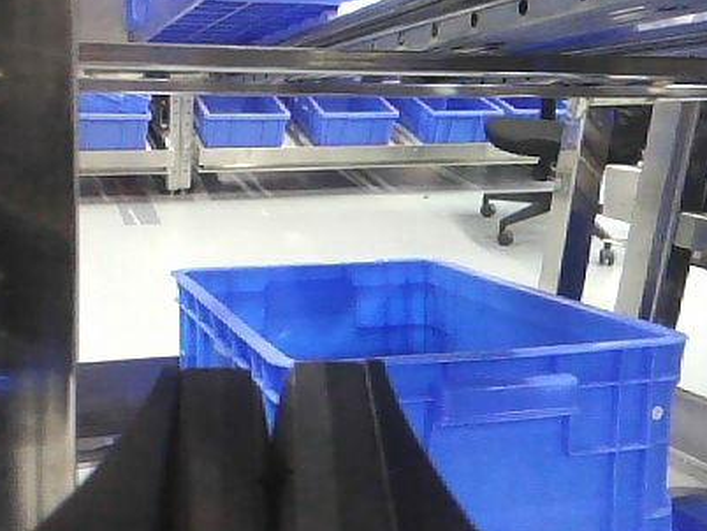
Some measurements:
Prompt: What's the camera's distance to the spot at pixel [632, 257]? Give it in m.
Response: About 1.040 meters

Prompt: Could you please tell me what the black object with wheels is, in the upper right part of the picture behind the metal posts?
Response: A black office chair

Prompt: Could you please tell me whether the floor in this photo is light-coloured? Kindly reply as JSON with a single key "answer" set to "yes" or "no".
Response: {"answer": "yes"}

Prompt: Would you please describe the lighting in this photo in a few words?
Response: Bright indoor lighting

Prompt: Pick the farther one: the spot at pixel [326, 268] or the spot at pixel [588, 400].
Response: The spot at pixel [326, 268]

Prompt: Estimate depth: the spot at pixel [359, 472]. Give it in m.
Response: About 0.096 meters

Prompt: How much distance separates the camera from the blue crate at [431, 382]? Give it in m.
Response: About 0.617 meters

